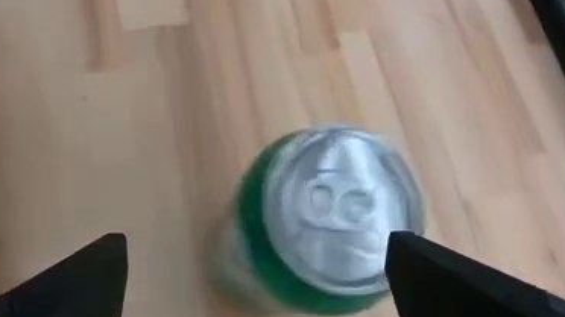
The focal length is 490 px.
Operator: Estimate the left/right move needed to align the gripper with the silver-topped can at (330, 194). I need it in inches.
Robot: 1.0 right
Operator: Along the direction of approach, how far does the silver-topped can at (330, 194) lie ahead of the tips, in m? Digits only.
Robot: 0.047
